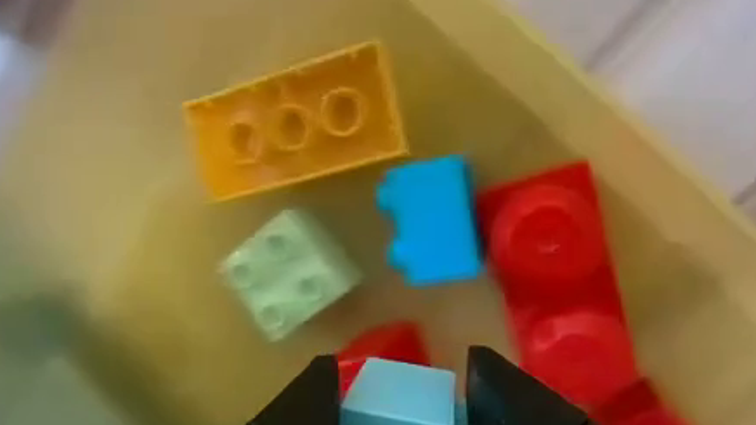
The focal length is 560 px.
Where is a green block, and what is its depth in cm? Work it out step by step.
Pixel: (290, 271)
Edge pixels: (244, 303), (332, 239)
Span in the image = sqrt((332 - 244)^2 + (303 - 239)^2) = 109 px
True span: about 3.5 cm
Depth = focal length * true span / span in the image = 560 * 3.5 / 109 = 18.0 cm
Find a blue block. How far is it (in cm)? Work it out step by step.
Pixel: (425, 196)
Edge pixels: (418, 161), (438, 283)
Span in the image = sqrt((438 - 418)^2 + (283 - 161)^2) = 124 px
True span: about 3.3 cm
Depth = focal length * true span / span in the image = 560 * 3.3 / 124 = 14.9 cm
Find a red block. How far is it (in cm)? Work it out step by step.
Pixel: (540, 221)
Edge pixels: (530, 179), (587, 406)
Span in the image = sqrt((587 - 530)^2 + (406 - 179)^2) = 234 px
True span: about 6.1 cm
Depth = focal length * true span / span in the image = 560 * 6.1 / 234 = 14.6 cm
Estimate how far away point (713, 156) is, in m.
0.154
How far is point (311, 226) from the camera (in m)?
0.178
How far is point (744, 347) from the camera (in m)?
0.162
